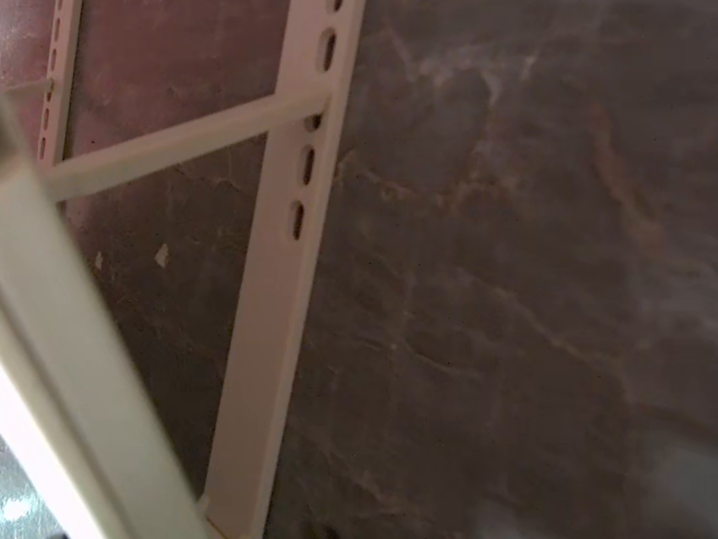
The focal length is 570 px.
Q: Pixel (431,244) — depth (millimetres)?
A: 134 millimetres from the camera.
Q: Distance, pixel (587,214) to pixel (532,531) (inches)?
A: Close to 2.2 inches.
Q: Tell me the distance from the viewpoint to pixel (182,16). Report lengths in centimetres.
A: Approximately 19.2 centimetres.
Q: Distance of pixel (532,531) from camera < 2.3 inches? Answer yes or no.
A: No
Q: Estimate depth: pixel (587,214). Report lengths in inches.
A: 4.6 inches.
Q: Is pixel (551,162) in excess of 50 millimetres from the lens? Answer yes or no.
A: Yes
